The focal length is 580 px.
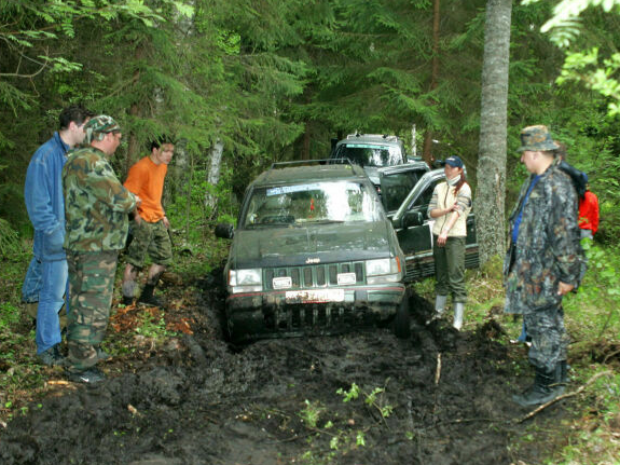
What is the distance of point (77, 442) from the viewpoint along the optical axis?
4159 millimetres

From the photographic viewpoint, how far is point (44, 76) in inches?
330

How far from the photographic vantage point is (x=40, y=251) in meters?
5.31

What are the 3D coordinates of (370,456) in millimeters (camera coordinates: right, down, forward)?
(407, 1504, 3875)

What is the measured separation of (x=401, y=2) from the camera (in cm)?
1400

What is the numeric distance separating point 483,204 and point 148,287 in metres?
5.03

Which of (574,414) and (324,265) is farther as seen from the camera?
(324,265)

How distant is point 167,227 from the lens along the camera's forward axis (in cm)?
795

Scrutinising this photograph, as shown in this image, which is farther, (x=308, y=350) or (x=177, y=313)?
(x=177, y=313)

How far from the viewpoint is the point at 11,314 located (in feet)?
21.8

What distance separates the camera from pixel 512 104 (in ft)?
43.3

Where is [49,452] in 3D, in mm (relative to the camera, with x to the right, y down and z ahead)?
(-1738, 1472, 4024)

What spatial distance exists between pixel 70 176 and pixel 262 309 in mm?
2133

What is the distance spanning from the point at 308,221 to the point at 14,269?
5.10m

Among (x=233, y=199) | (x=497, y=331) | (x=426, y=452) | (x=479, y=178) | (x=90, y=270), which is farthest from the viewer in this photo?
(x=233, y=199)

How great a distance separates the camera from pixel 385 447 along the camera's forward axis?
4005 millimetres

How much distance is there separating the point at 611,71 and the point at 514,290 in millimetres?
2297

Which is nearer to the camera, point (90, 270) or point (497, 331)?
point (90, 270)

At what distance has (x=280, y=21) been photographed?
11213 millimetres

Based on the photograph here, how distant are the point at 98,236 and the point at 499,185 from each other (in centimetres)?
598

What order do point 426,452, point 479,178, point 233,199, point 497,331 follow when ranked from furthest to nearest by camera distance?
1. point 233,199
2. point 479,178
3. point 497,331
4. point 426,452

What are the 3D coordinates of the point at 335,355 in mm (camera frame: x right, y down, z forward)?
(266, 1246, 5892)

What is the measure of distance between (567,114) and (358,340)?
9602mm
